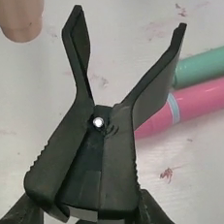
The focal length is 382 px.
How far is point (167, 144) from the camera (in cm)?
44.3
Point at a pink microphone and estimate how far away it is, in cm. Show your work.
Pixel: (220, 96)
Opposite edges: (213, 81), (223, 109)
Apparent size = √((223 - 213)² + (109 - 81)²) = 30 px
Physical size ≈ 3.4 cm
Depth = focal length · physical size / apparent size = 382 · 3.4 / 30 = 43.3 cm
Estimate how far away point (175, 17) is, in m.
0.511
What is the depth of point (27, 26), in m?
0.206
